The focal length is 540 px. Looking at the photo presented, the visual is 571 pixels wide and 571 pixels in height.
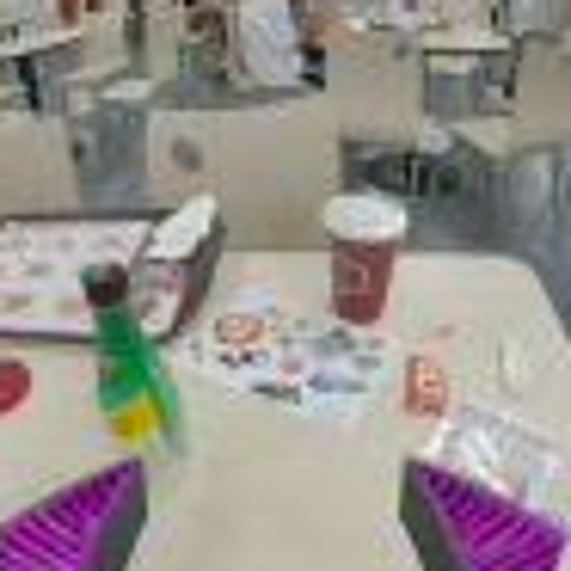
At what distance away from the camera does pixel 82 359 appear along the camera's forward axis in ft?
1.883

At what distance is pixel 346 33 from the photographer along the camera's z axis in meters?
1.649

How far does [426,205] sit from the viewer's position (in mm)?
2459

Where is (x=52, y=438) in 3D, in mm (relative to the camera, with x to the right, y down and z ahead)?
(-228, 152, 477)

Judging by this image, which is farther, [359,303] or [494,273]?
[494,273]

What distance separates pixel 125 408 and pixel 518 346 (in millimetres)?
425

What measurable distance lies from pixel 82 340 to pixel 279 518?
0.319 m

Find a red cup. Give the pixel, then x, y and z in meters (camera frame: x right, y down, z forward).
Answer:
(365, 248), at (0.082, -0.037, 0.544)

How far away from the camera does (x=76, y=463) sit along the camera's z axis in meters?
0.454

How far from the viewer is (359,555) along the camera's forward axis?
1.257 feet

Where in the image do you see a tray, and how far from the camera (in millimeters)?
(39, 273), 699 millimeters

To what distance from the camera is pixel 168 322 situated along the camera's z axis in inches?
24.21

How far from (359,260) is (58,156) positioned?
2.167 ft

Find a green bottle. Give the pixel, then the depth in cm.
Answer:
(132, 371), 35.4 cm

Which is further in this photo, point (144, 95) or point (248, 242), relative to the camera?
point (144, 95)

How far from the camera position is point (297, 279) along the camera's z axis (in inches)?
26.97

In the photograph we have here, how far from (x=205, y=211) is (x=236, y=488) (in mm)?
419

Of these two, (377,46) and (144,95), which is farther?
(144,95)

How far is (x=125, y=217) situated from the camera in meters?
0.813

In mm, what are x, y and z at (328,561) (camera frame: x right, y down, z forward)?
(34, 216, 380)
